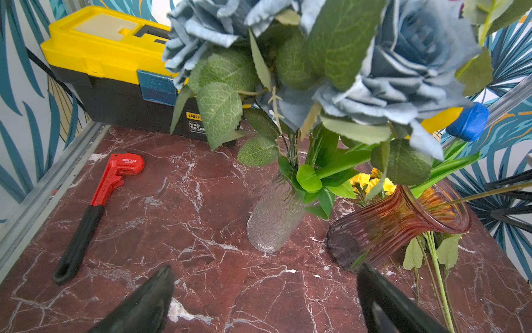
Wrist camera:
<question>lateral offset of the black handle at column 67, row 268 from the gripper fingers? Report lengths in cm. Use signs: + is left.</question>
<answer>28.3</answer>
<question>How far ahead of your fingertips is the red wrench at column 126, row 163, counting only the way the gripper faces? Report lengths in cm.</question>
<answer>26.9</answer>
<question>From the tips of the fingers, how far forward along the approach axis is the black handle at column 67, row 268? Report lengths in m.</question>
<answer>0.113</answer>
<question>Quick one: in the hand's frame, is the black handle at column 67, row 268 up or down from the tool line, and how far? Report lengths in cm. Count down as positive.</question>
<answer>15.4</answer>
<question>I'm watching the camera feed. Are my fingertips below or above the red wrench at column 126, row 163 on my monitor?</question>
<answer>Below.</answer>
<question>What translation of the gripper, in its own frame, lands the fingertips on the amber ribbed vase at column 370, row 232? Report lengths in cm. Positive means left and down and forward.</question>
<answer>(-18.2, 15.5, 17.7)</answer>
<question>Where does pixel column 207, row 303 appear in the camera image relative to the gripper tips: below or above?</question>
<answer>Below.</answer>
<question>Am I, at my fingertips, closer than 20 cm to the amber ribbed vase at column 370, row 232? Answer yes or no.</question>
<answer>No.</answer>
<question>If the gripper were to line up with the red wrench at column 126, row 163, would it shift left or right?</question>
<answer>left</answer>
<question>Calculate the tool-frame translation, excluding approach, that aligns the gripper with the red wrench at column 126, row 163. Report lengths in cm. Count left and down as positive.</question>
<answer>(27.5, 7.5)</answer>
